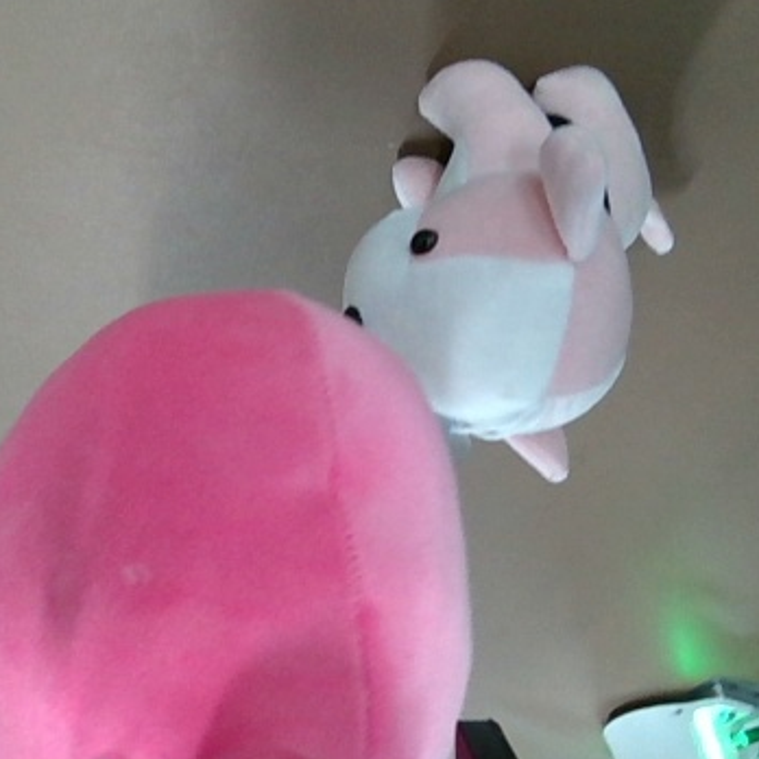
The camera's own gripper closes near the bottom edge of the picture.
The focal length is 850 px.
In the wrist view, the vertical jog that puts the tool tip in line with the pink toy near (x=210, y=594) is three centimetres up.
